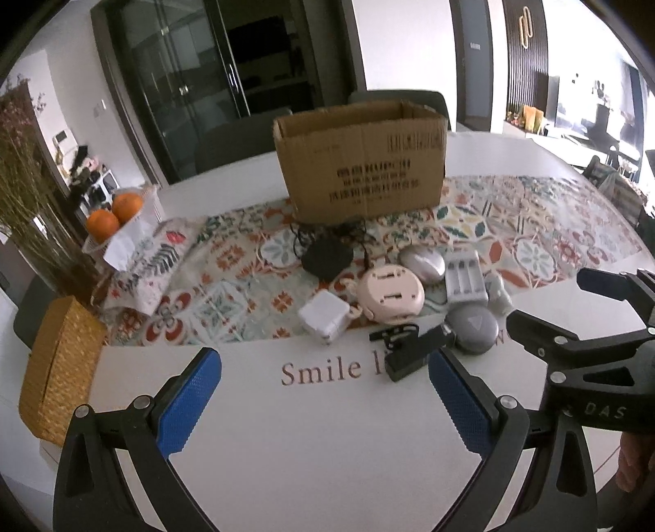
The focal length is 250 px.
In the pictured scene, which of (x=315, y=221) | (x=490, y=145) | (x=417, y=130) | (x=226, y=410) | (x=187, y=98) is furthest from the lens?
(x=187, y=98)

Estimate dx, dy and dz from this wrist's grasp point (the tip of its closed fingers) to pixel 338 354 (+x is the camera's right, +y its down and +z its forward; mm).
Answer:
(15, 43, 119)

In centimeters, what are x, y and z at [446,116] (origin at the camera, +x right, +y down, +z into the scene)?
(44.6, -59.1, 70.0)

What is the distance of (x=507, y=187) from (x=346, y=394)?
19.52 inches

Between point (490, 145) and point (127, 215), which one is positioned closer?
point (127, 215)

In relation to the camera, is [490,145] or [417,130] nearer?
[417,130]

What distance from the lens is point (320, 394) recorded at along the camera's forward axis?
22.5 cm

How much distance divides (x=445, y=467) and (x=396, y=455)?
4.8 cm

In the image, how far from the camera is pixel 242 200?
1.629 feet

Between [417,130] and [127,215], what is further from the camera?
[127,215]

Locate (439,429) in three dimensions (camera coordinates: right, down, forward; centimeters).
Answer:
(10.4, 13.7, 18.1)

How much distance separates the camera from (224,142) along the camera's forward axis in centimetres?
68.3

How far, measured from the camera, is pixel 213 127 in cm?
133.4

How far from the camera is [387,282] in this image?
0.253 m

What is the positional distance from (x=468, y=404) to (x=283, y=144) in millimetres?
295

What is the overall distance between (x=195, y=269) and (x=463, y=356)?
399 millimetres

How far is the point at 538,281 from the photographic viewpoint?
0.251 metres

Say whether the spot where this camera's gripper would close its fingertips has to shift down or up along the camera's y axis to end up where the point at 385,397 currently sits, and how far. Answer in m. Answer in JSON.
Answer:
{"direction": "down", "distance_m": 0.077}

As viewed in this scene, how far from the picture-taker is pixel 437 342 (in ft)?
0.693

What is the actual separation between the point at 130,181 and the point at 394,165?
1.983 metres

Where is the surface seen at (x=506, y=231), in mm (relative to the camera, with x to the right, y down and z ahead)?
(288, -75, 317)

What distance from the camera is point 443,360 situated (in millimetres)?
95

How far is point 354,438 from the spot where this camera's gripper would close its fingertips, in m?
0.128

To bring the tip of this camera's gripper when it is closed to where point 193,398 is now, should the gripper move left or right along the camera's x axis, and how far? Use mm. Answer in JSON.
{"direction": "left", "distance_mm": 51}

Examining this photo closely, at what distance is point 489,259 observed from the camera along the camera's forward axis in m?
0.289

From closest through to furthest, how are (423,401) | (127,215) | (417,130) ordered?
(423,401)
(417,130)
(127,215)

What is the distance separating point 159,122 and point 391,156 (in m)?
1.793
